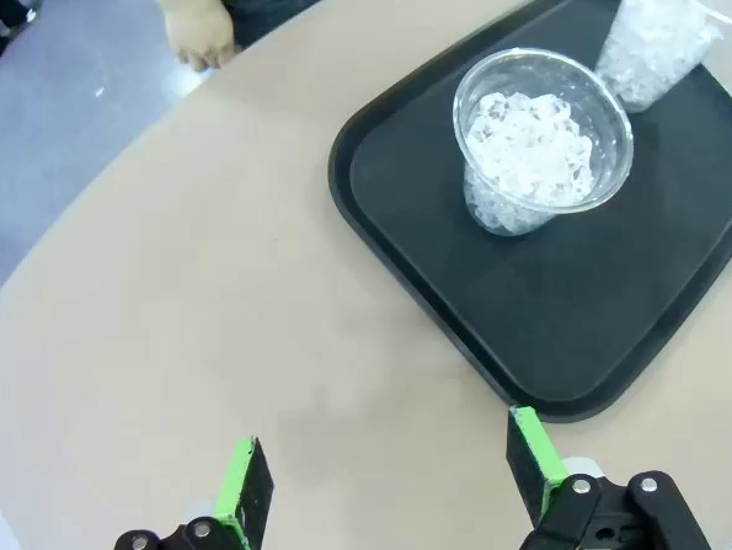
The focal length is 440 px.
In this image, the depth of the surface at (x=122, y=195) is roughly 34.4 cm.
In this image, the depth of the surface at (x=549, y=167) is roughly 22.0 cm.
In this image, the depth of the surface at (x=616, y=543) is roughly 8.3 cm.
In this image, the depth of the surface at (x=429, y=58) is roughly 33.2 cm.
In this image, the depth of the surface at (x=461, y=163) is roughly 32.2 cm.
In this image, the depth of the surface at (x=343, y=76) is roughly 34.2 cm.
